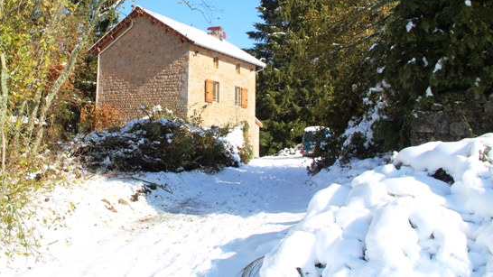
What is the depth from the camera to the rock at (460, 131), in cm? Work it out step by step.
Edges: (449, 131), (469, 131)
Actual size across the line of sight ≈ 31.1 cm
Apparent size = 469 − 449 = 20 px
Focal length ≈ 430 px
Depth = focal length × actual size / apparent size = 430 × 31.1 / 20 = 668.6 cm
